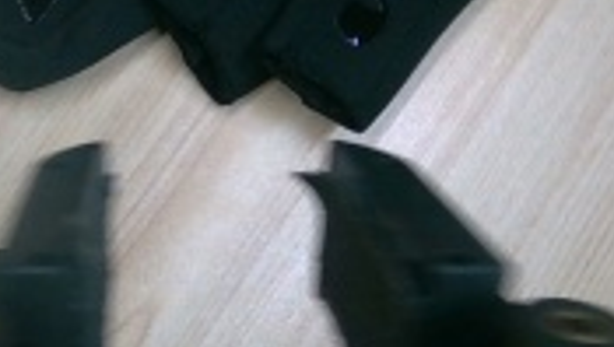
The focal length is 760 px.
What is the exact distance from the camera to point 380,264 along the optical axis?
89 mm

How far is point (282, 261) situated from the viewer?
0.179 metres

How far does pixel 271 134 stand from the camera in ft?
0.598

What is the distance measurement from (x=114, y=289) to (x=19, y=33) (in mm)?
59

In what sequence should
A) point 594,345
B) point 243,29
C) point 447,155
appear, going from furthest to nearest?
point 447,155
point 243,29
point 594,345

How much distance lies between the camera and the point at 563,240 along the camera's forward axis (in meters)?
0.205

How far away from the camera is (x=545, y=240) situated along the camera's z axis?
8.02 inches

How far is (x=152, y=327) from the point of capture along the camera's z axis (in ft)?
0.544

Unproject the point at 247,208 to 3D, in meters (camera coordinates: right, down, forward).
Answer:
(-0.014, 0.008, 0.177)

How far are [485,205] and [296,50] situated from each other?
0.064 m

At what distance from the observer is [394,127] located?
194 millimetres

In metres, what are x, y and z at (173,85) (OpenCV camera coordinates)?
(-0.031, -0.020, 0.175)

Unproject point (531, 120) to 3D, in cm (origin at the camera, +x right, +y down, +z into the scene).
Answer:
(5.5, -1.3, 20.7)

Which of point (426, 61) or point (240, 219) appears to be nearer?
point (240, 219)

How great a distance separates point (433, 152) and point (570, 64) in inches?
1.81

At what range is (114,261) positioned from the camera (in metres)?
0.165

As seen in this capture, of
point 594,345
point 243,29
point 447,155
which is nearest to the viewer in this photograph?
point 594,345

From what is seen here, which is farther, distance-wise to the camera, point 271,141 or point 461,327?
point 271,141

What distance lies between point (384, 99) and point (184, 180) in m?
0.049

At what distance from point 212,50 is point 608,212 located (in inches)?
4.41

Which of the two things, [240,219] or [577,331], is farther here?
[240,219]

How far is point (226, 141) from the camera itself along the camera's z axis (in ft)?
0.584
